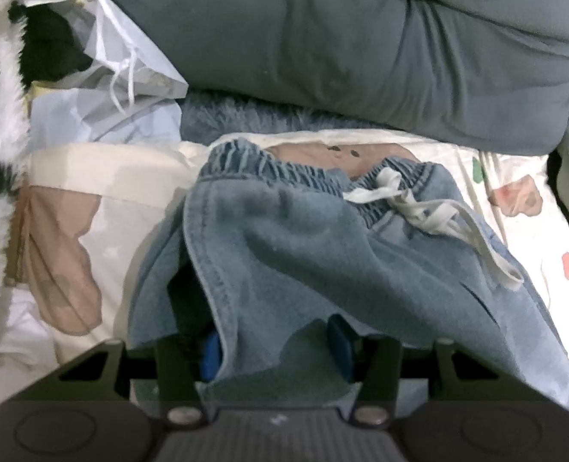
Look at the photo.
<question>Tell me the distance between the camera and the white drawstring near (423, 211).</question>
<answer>24.8 cm.</answer>
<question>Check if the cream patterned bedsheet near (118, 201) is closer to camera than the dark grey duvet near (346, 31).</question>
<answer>yes</answer>
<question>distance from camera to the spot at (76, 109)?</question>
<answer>Its depth is about 20.7 cm.</answer>
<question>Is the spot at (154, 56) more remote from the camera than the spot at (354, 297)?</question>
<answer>yes</answer>
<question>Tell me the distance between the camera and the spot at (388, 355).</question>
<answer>The camera is 8.4 cm from the spot at (388, 355).</answer>
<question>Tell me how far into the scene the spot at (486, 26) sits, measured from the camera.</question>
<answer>About 28.2 cm from the camera.</answer>
